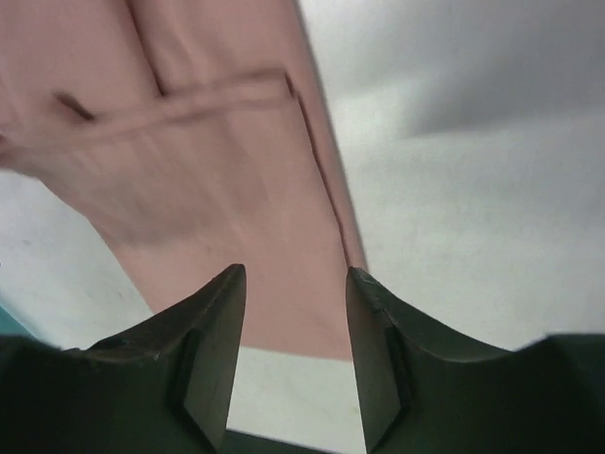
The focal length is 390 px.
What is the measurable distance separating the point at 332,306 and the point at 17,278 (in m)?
0.423

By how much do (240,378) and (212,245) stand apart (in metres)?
0.197

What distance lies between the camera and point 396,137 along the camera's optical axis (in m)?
0.180

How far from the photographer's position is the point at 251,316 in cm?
32.6

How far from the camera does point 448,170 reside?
18.1cm

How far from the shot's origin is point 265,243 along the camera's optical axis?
261 millimetres

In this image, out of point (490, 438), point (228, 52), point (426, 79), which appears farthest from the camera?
point (228, 52)

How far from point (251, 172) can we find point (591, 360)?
207mm

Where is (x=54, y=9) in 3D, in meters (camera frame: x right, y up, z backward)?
(-0.121, 0.106, -0.186)

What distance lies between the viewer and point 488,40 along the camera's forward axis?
5.61 inches

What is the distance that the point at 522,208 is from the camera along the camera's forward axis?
0.180 metres

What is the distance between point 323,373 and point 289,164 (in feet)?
0.692

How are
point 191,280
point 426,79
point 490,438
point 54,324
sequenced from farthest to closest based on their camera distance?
point 54,324 → point 191,280 → point 426,79 → point 490,438

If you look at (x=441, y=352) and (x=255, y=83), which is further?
(x=255, y=83)

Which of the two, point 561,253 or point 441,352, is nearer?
point 441,352

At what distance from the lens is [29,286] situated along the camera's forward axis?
47.4 cm

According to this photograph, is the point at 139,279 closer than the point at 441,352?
No

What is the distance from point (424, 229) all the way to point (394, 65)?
8.8 cm

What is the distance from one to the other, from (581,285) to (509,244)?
42 mm

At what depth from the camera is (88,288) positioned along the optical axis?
41.3cm

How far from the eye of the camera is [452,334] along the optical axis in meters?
0.081

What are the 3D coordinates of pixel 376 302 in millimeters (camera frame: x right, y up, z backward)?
(20, -20, -102)

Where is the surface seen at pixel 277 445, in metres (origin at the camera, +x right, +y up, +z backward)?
(-0.033, -0.290, -0.508)
